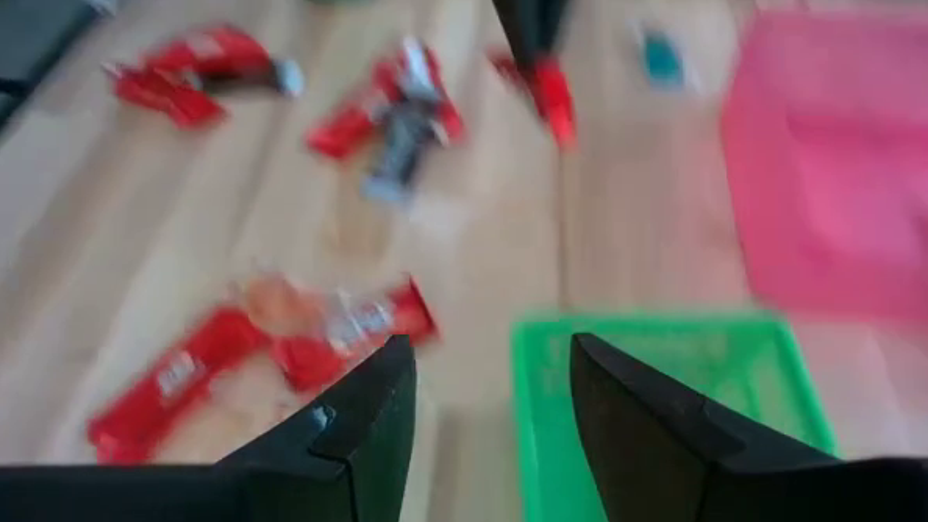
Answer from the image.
The remaining forward travel before the fingers are even with the green basket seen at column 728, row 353 is ten centimetres.
To point right at the pink bin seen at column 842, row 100, I need to shift twenty-six centimetres right and five centimetres up.
To reach the green basket, the hand has to go right.
In camera coordinates, the pink bin has a depth of thirty-five centimetres.
